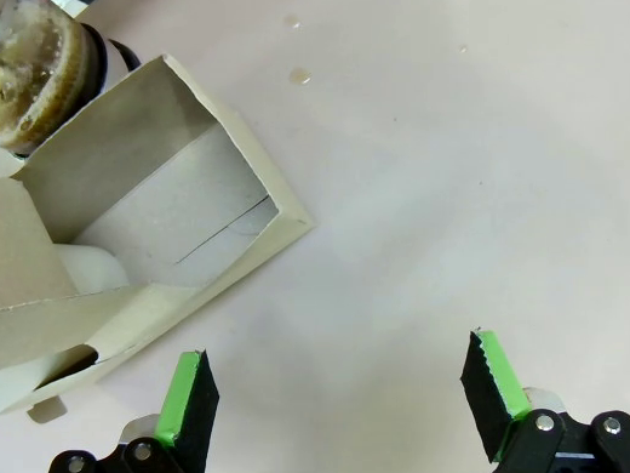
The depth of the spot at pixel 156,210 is 10 inches.
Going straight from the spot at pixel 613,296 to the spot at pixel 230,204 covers 9 inches.
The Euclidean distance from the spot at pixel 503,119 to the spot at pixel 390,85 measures 3 inches.
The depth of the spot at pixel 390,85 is 10 inches.
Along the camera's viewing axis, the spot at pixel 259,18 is 10 inches out.
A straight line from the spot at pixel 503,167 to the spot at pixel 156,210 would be 8 inches long.
